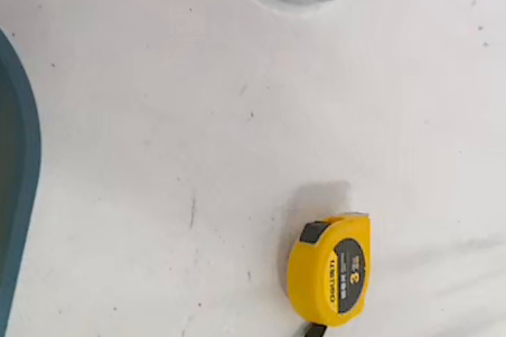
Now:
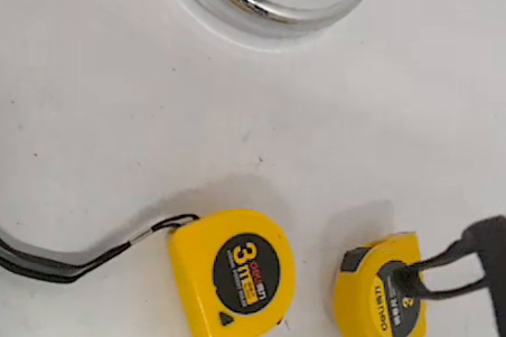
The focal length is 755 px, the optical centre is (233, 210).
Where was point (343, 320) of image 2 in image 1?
[294, 285]
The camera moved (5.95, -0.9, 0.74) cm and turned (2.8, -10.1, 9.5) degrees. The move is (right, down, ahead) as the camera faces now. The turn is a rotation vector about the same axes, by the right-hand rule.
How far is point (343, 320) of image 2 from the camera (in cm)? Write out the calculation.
Match in image 1: (294, 285)
Lens distortion: small, but non-square pixels can throw off triangulation
Depth ≈ 39.3 cm
